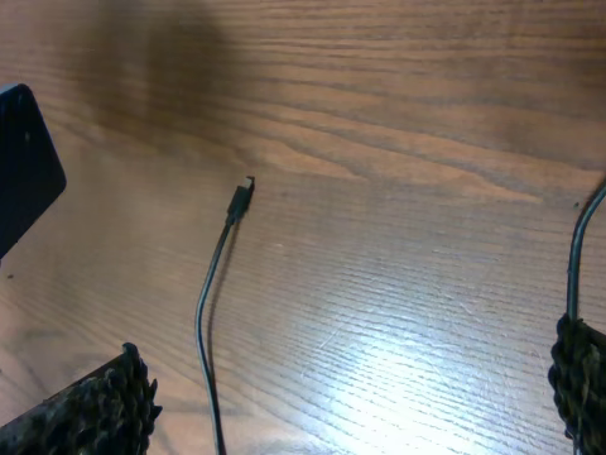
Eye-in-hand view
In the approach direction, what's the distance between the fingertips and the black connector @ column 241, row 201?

205 mm

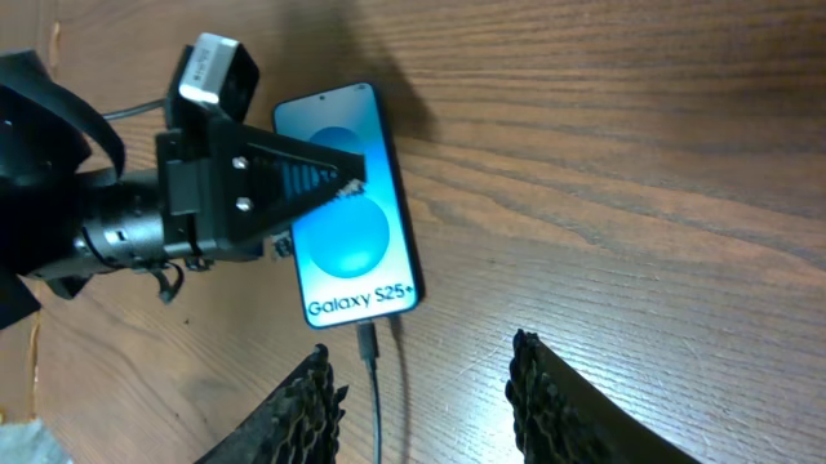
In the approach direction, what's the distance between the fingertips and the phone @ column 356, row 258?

162 mm

